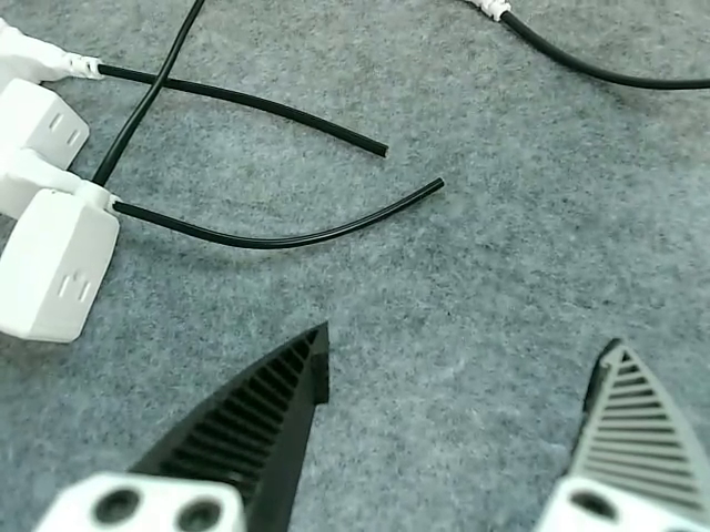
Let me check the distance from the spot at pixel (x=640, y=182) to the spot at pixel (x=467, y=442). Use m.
It's about 0.120 meters.
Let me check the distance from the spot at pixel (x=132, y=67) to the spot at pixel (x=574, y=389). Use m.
It's about 0.223 meters.
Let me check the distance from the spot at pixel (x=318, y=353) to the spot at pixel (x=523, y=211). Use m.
It's about 0.109 meters.
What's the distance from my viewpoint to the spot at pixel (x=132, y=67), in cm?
It's 22.5 centimeters away.
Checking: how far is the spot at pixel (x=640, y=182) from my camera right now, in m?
Estimated at 0.194 meters.
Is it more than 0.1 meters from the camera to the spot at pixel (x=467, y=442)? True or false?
true
